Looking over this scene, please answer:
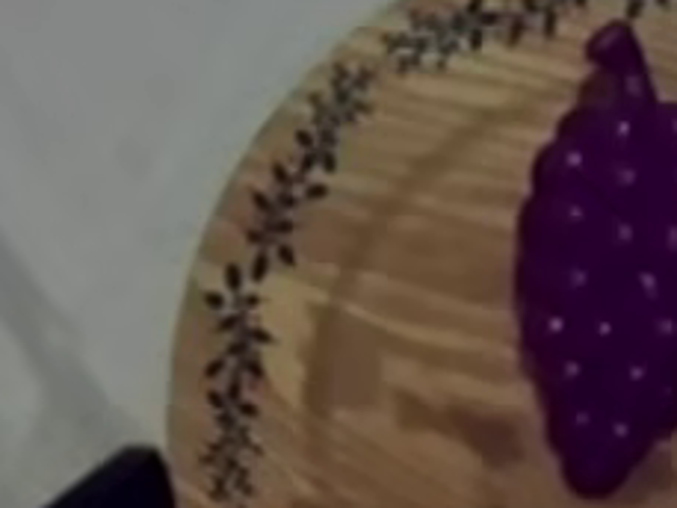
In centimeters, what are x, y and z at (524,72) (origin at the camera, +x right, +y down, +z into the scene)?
(6.4, -6.3, 38.8)

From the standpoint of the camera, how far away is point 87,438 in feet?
1.44

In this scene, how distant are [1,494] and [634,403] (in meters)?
0.26

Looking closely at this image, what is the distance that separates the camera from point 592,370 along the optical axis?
13.19 inches

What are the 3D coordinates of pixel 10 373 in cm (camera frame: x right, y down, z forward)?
(-13.6, 4.9, 45.8)

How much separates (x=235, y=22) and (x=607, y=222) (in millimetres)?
182

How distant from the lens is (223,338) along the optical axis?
41.5cm

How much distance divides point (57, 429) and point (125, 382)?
0.125 ft

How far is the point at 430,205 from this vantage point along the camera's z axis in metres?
0.40

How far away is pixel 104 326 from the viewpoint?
442 millimetres

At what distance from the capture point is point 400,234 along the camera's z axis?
398mm

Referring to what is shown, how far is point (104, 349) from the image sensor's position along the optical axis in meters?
0.44

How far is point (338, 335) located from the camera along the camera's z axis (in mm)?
400

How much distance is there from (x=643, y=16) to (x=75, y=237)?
0.774ft

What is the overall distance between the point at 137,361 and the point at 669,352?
0.21 m

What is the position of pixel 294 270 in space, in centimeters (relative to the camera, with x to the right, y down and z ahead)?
(-1.6, 0.6, 40.9)

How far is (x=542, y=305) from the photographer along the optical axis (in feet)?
1.13

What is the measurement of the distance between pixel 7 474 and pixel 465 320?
204 millimetres
